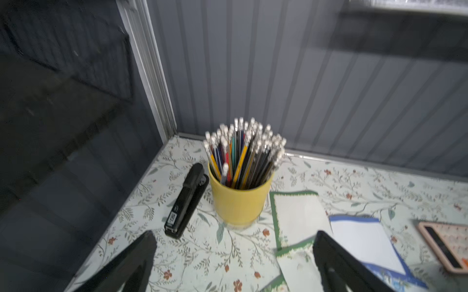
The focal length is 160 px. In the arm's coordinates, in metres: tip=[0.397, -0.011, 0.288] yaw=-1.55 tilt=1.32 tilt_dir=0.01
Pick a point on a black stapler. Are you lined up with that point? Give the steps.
Black stapler: at (186, 201)
Where the gripper would land if lowered vertically: below the image
Error right in the image ≈ -0.088 m
Error up in the image ≈ 0.151 m
Image right, in the arm's axes = (cos(yaw), sin(yaw)) = (cos(-1.55), sin(-1.55)) = (0.021, -1.000)
Image up, in the arm's axes = (-sin(yaw), cos(yaw)) = (1.000, 0.021)
Move = error right × image right + error up × image up = -0.088 × (0.021, -1.000) + 0.151 × (1.000, 0.021) = (0.149, 0.091) m
New position = tip + move = (0.397, -0.011) + (0.149, 0.091) = (0.546, 0.080) m
Length of the move = √(0.149² + 0.091²) = 0.175 m
Lined up (within 0.02 m)? 0.175 ≥ 0.02, so no
